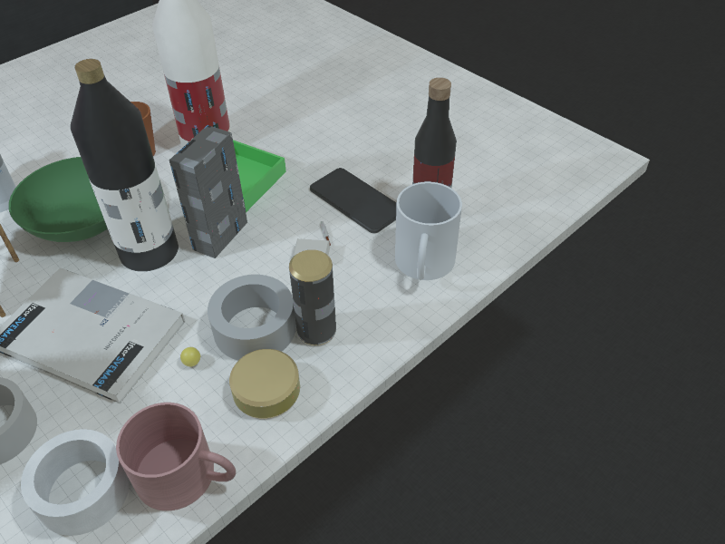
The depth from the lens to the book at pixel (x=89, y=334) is 92.5 cm.
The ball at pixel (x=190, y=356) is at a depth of 89.4 cm.
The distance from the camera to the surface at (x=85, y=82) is 83.1 cm.
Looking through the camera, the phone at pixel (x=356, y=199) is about 111.9 cm away.
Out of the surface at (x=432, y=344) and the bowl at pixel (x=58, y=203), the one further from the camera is the bowl at pixel (x=58, y=203).
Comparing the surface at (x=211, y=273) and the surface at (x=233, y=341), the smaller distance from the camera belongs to the surface at (x=233, y=341).
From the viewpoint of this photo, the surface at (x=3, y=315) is 97.0 cm away.
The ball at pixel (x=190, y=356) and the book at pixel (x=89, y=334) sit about 14.7 cm from each other.
